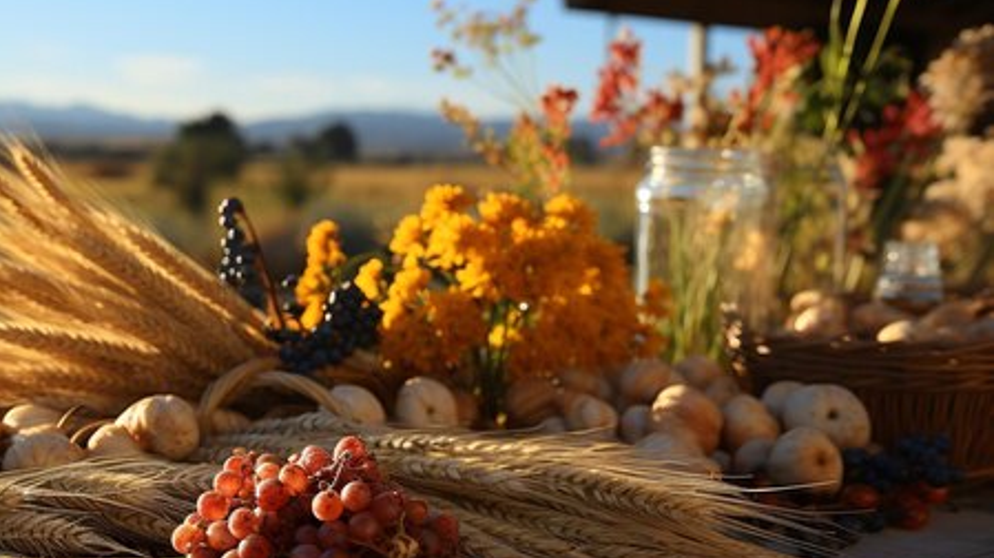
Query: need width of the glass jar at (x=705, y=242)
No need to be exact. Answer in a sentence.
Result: The glass jar at (x=705, y=242) is approximately 0.09 m in width.
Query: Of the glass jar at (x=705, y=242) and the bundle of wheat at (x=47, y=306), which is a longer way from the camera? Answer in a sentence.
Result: Of the glass jar at (x=705, y=242) and the bundle of wheat at (x=47, y=306), the more distant from the viewpoint is the glass jar.
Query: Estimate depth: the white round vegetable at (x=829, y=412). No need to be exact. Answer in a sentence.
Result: From the lens, the white round vegetable at (x=829, y=412) is about 0.97 m away.
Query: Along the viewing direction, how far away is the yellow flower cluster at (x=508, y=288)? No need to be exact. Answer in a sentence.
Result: The distance from the camera to the yellow flower cluster at (x=508, y=288) is 0.99 m.
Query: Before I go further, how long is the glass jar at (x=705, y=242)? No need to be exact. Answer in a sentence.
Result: The longest measurement of the glass jar at (x=705, y=242) is around 0.14 m.
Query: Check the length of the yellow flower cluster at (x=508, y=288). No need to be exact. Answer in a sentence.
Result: The overall length of the yellow flower cluster at (x=508, y=288) works out to 0.16 m.
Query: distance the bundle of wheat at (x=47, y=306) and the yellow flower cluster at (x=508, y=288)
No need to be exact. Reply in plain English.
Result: Straight-line distance, the bundle of wheat at (x=47, y=306) to the yellow flower cluster at (x=508, y=288): 0.25 m.
